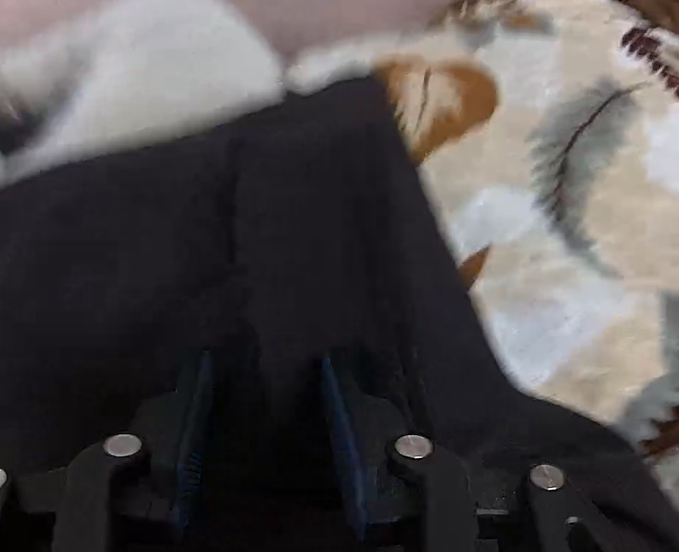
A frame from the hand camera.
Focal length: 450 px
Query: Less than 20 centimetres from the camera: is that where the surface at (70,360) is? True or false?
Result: True.
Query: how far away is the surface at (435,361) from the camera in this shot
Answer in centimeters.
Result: Around 15.0 centimetres.
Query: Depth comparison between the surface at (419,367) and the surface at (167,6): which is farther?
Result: The surface at (167,6).
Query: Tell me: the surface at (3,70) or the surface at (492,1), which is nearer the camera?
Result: The surface at (3,70).
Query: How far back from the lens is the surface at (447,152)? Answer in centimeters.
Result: Around 27.4 centimetres.
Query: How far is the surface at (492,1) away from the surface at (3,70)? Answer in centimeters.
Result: Around 48.2 centimetres.
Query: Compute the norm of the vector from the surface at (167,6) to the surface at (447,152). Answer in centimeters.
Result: Around 20.4 centimetres.
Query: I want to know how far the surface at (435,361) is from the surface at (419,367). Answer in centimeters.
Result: Around 0.7 centimetres.
